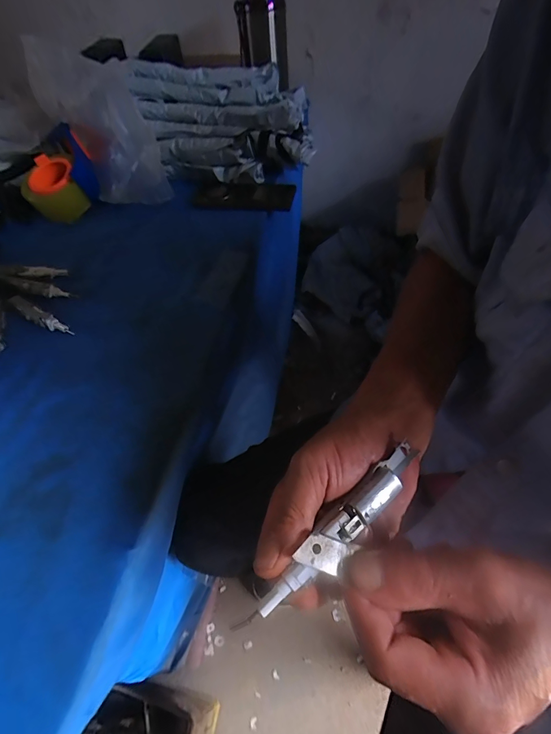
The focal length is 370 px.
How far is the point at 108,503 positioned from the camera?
1.015 feet

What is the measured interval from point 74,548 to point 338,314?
3.056 ft

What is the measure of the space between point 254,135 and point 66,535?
60.4 cm

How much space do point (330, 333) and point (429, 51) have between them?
2.177 feet

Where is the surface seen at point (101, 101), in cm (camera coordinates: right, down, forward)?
(-26.5, -40.4, 55.8)

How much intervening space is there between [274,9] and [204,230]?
0.425 m

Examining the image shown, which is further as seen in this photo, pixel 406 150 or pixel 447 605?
pixel 406 150

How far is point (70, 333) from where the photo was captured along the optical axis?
42.8cm

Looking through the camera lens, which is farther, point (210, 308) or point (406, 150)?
point (406, 150)

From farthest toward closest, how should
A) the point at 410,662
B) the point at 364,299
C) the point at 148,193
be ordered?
1. the point at 364,299
2. the point at 148,193
3. the point at 410,662

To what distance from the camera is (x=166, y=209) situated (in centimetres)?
59.3

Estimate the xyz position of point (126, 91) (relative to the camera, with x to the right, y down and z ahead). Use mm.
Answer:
(-241, -447, 594)

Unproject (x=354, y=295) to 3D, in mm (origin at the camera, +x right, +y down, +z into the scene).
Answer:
(233, -213, 1086)

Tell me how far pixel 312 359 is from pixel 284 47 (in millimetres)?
711

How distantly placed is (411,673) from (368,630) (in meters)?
0.023

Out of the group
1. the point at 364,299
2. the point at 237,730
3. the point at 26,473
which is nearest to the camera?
the point at 26,473

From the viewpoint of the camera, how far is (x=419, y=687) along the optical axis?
16.3 cm

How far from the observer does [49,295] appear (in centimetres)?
47.2

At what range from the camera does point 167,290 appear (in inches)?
18.46

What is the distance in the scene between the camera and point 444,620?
190 millimetres

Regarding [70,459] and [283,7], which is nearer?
[70,459]

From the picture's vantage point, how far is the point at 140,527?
11.67 inches

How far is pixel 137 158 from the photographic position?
584mm
